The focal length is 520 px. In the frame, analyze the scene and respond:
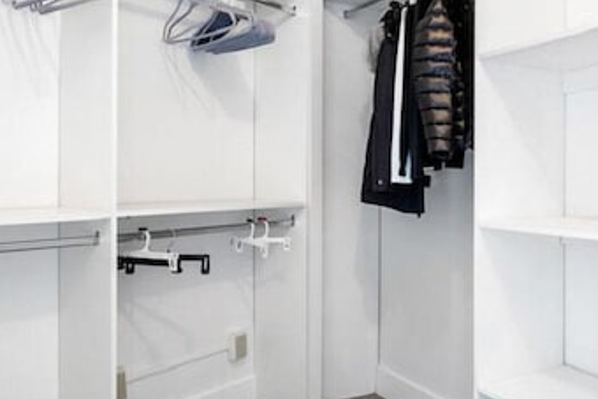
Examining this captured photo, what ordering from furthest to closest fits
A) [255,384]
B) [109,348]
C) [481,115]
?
[255,384], [109,348], [481,115]

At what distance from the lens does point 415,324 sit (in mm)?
2469

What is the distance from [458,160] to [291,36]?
1083mm

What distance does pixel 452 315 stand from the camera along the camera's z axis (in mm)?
2237

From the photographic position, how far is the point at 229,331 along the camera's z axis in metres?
2.55

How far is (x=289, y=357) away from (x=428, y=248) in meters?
0.82

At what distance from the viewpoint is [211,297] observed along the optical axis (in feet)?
8.17

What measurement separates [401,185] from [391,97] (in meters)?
0.36

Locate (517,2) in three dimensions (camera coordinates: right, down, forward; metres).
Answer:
(0.67, -0.60, 1.49)

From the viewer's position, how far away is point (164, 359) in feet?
7.66

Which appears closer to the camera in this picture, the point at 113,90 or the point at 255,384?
the point at 113,90

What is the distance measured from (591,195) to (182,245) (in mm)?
1657

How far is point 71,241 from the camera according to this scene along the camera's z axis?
1.77m

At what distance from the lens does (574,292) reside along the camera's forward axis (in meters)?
1.63

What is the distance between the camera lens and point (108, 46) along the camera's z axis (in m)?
1.74

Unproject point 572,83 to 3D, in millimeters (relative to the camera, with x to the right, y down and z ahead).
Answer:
(895, -379, 1578)

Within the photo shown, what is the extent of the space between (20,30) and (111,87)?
1.37 feet

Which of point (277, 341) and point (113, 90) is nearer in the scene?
point (113, 90)

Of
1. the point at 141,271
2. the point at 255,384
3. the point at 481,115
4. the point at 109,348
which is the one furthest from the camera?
the point at 255,384

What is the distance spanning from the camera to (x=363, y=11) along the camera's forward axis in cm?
259

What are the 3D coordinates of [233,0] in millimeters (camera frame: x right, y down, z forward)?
(-287, -901, 2345)

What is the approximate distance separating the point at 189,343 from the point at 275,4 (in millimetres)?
1545

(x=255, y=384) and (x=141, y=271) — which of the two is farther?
(x=255, y=384)
